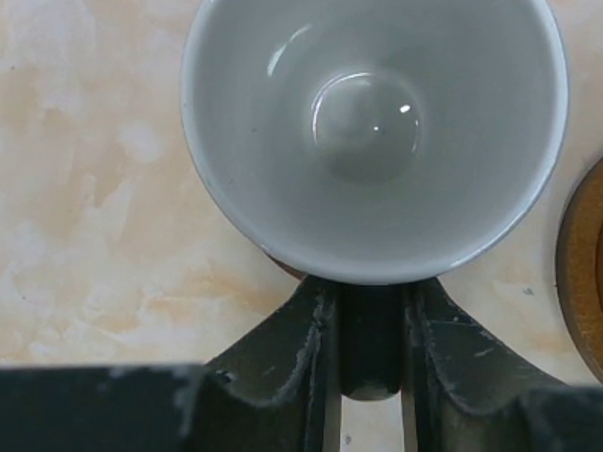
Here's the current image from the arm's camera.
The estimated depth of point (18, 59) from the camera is twenty-two centimetres.
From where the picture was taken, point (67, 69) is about twenty-two centimetres away.
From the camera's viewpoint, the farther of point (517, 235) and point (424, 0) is point (517, 235).
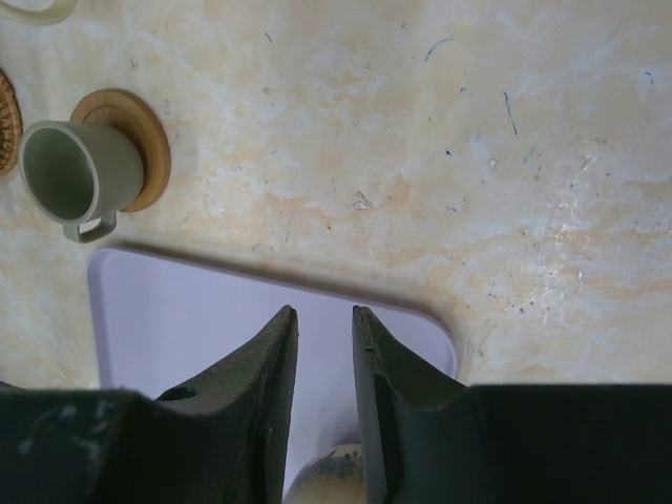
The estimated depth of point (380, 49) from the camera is twenty-four centimetres.
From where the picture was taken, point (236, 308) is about thirty-two centimetres away.
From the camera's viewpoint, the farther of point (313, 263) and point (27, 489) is point (313, 263).
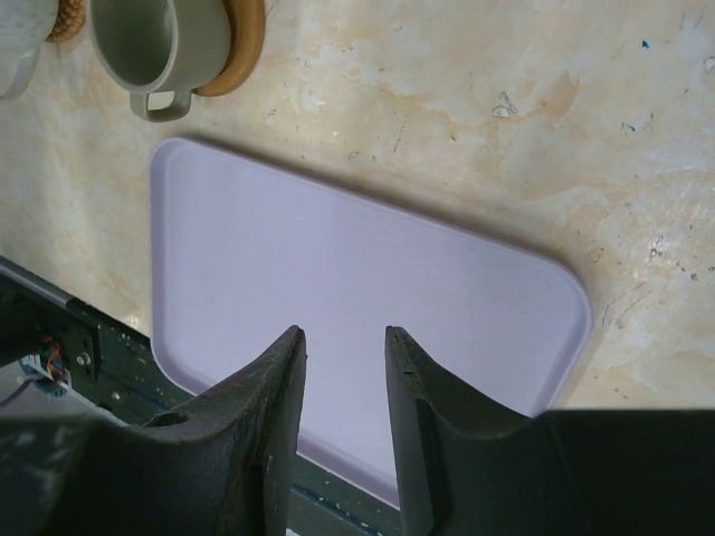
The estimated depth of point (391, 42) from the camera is twenty-three centimetres.
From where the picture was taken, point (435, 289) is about twenty-six centimetres away.
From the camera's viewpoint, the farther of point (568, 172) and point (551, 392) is point (551, 392).
